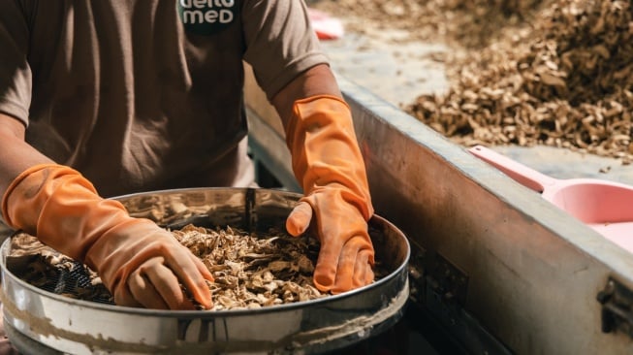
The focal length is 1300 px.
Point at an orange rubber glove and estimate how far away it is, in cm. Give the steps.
Position in the image: (331, 192)
Opposite edges: (315, 97), (348, 289)
Span in the image = √((348 − 315)² + (289 − 97)²) = 195 px
Actual span ≈ 25.0 cm
Distance = focal length × actual span ÷ span in the image = 1300 × 25.0 ÷ 195 = 166.7 cm
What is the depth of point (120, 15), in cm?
179.7
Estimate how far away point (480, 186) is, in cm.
159.5
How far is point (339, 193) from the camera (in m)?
1.640
